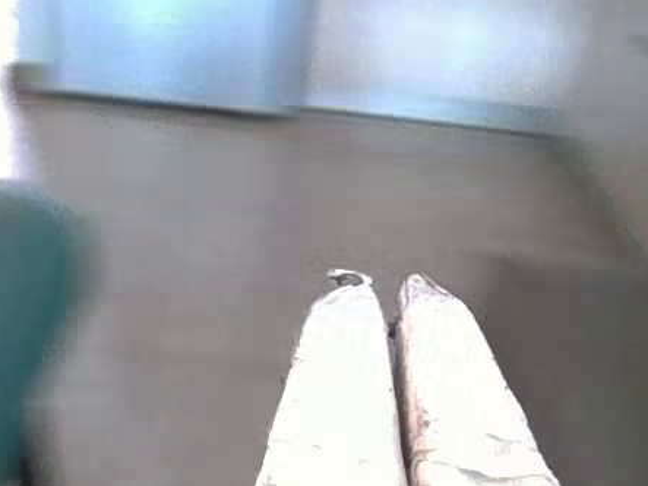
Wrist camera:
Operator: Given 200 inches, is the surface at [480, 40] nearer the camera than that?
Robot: yes
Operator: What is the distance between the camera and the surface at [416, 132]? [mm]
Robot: 2521 millimeters
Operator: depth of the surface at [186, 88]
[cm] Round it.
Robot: 245 centimeters
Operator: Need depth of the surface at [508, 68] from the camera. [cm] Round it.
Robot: 255 centimeters
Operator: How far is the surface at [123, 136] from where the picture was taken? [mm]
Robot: 2302 millimeters
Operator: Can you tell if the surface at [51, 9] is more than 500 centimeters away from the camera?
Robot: no
